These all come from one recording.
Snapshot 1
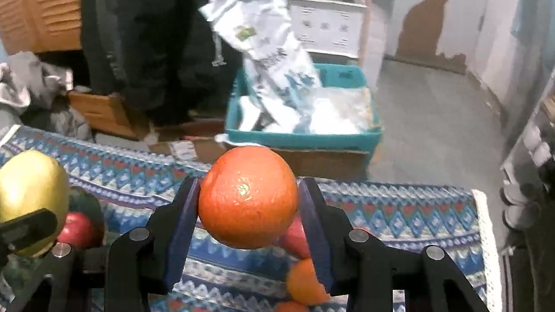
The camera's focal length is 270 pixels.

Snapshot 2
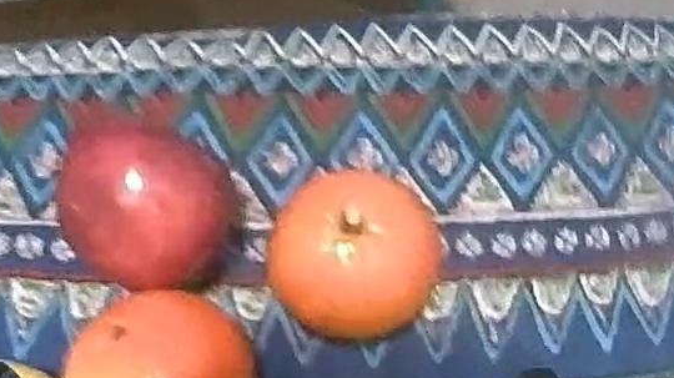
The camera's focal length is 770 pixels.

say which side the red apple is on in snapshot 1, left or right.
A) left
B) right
A) left
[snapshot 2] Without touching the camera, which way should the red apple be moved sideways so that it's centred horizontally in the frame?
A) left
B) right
B) right
